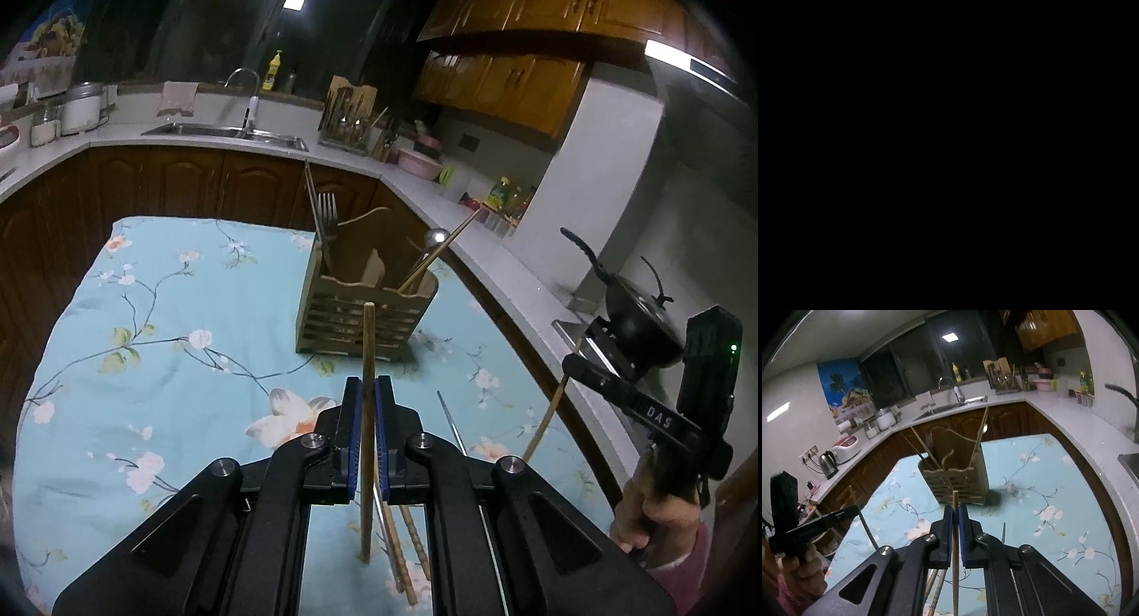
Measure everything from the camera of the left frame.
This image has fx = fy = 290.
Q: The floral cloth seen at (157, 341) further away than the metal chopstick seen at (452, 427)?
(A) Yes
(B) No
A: B
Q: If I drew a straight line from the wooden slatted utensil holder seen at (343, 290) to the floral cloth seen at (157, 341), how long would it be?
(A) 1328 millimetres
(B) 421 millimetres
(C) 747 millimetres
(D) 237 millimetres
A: D
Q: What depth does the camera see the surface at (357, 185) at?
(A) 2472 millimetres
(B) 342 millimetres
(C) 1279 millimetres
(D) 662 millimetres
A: C
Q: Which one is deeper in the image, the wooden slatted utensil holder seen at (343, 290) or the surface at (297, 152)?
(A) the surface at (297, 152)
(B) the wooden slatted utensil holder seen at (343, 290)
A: A
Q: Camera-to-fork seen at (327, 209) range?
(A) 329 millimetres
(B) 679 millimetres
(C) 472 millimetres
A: A
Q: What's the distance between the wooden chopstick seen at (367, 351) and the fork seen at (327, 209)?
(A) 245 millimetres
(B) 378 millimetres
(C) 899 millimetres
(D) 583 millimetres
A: A
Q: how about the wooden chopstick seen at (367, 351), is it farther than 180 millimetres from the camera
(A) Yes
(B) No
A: B
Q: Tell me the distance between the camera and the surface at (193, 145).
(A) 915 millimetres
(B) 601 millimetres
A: A
